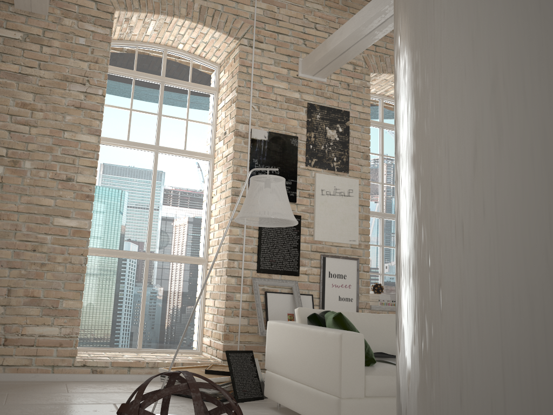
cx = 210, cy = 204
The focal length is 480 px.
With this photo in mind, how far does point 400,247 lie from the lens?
0.20 m

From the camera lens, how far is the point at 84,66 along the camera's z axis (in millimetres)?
4878

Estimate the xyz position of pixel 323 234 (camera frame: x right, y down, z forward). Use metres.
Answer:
(1.28, 0.34, 5.47)

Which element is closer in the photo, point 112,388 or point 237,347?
point 112,388

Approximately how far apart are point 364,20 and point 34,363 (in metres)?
4.42

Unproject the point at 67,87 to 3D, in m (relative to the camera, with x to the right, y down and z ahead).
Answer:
(-1.42, -1.17, 4.79)

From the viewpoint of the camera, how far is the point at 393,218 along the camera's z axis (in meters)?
6.69

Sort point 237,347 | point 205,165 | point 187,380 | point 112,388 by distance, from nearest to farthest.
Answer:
point 187,380, point 112,388, point 237,347, point 205,165

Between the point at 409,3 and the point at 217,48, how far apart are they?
231 inches

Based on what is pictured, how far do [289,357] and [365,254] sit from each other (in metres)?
2.48

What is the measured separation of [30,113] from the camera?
4.64m

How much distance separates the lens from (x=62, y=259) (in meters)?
4.53

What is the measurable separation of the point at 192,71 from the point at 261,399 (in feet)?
12.9

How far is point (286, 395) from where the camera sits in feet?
11.6

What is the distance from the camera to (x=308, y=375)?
130 inches

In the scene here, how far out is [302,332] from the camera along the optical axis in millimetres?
3436

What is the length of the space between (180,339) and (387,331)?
2379 millimetres

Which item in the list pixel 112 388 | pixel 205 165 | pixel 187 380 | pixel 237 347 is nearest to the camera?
pixel 187 380

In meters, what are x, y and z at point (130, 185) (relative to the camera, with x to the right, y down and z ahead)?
(-0.92, -0.23, 5.56)

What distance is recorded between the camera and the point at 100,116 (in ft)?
15.9

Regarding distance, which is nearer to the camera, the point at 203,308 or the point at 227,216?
the point at 227,216

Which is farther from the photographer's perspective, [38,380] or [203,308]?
[203,308]

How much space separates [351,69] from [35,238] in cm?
423
